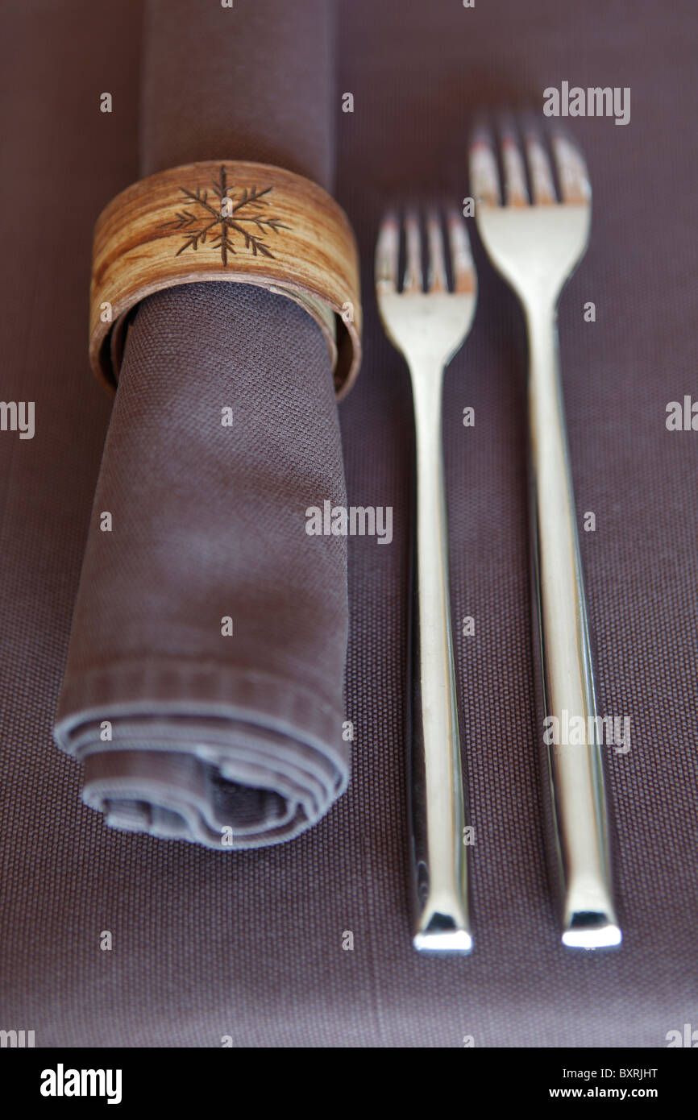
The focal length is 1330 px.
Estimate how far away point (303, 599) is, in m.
0.220
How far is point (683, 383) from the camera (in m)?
0.280
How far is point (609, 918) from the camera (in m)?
0.225
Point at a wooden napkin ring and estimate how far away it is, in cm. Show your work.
Pixel: (224, 247)
Edge pixels: (94, 247), (356, 255)
Size in the image = sqrt((356 - 94)^2 + (255 - 247)^2) = 262 px
Real size ≈ 4.8 cm
Distance = focal length * real size / size in the image = 1330 * 4.8 / 262 = 24.4 cm
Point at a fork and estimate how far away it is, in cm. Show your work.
Pixel: (554, 519)
Edge pixels: (525, 126), (587, 944)
Size in the image = sqrt((587 - 525)^2 + (944 - 126)^2) = 820 px
Real size ≈ 16.1 cm
Distance = focal length * real size / size in the image = 1330 * 16.1 / 820 = 26.1 cm
